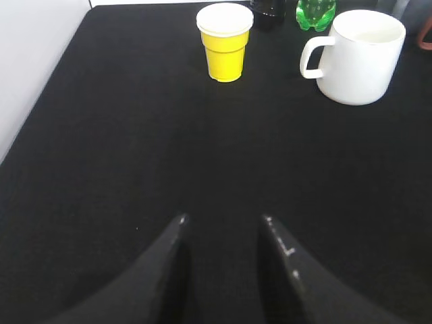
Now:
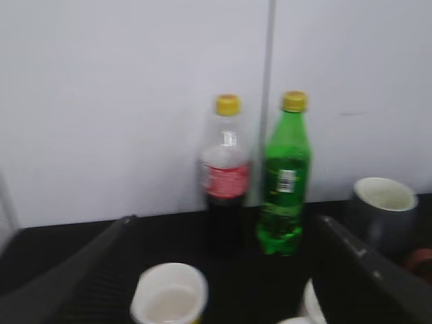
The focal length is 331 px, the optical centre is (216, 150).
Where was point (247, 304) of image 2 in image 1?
[280, 56]
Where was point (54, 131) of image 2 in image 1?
out of view
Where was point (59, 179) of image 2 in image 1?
out of view
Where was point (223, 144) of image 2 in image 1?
out of view
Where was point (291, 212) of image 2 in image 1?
out of view
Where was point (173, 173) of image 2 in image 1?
out of view
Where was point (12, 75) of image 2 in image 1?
out of view
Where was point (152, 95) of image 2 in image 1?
out of view
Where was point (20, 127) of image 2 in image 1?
out of view
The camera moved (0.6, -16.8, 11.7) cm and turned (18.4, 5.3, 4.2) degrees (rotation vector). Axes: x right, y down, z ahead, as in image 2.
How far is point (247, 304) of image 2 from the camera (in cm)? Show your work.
Same point in image 1: (280, 56)
Lens distortion: small
Corrected for the turn = (280, 56) rotated by (-18.4, -5.3, -4.2) degrees = (244, 162)
Shift in y = 162 - 304 = -142 px
Pixels from centre = 162 - 150 = 12 px
Depth = (focal length * move down - pixels from centre * move ahead) / shift = (331 * (-16.8) - 12 * 11.7) / (-142) = (-5560.8 - 140.4) / (-142) = -5701.2 / (-142) = 40.1 cm
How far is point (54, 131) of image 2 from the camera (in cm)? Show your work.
Same point in image 1: out of view, so can't triangulate
Depth by eye ≈ 46.8 cm
